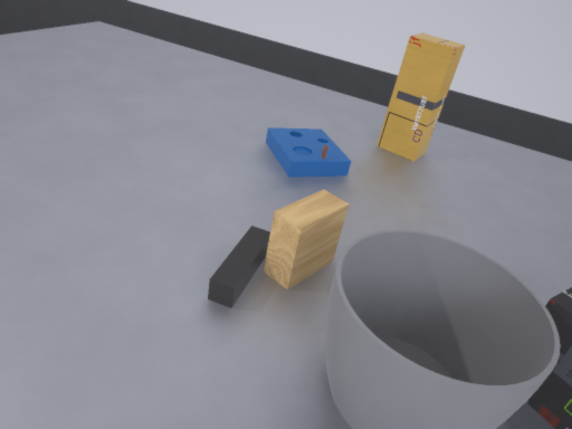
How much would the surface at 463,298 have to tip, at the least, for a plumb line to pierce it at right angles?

83 degrees

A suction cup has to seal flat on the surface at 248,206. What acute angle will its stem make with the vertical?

0 degrees

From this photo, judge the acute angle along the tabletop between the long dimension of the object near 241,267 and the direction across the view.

71 degrees

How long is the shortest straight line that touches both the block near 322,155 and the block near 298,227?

13 cm

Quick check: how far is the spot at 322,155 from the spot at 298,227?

21 cm

